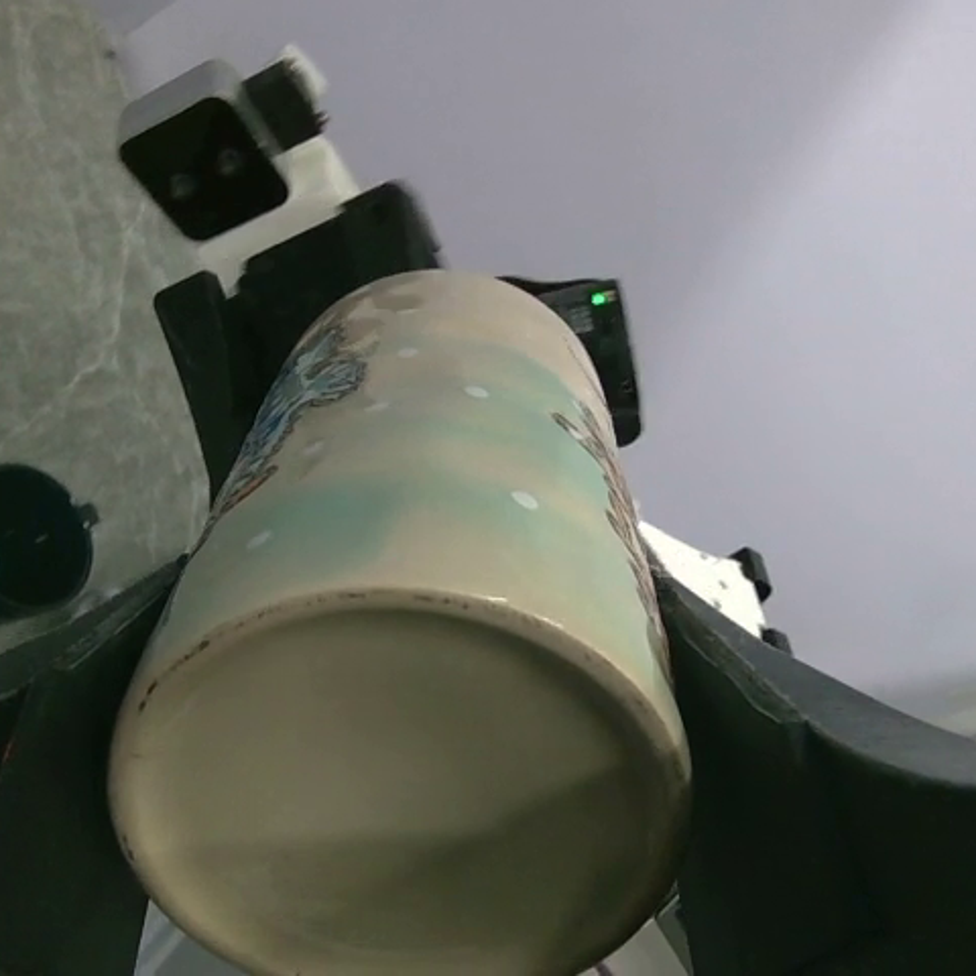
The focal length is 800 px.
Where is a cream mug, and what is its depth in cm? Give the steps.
Pixel: (401, 757)
Edge pixels: (161, 623), (657, 623)
Span in the image = 657 - 161 = 496 px
Real span ≈ 6.4 cm
Depth = focal length · real span / span in the image = 800 · 6.4 / 496 = 10.3 cm
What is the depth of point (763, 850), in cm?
8.9
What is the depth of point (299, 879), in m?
0.103
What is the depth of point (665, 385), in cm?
82.8
